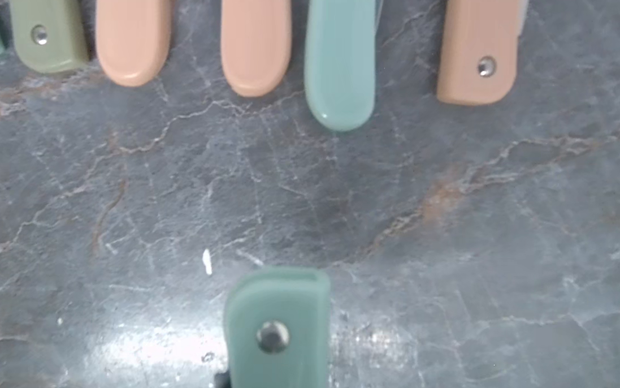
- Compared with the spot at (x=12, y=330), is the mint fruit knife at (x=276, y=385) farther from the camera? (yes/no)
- No.
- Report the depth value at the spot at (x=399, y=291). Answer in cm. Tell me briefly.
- From the viewpoint of this photo, the spot at (x=399, y=291) is 14.3 centimeters away.
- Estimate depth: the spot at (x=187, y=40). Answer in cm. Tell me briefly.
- From the lens, the spot at (x=187, y=40) is about 12.2 centimeters away.
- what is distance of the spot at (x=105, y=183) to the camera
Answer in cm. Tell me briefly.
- The spot at (x=105, y=183) lies at roughly 13.1 centimeters from the camera.
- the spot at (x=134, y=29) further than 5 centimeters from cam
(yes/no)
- Yes.
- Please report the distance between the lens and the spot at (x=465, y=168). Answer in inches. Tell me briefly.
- The camera is separated from the spot at (x=465, y=168) by 5.3 inches.
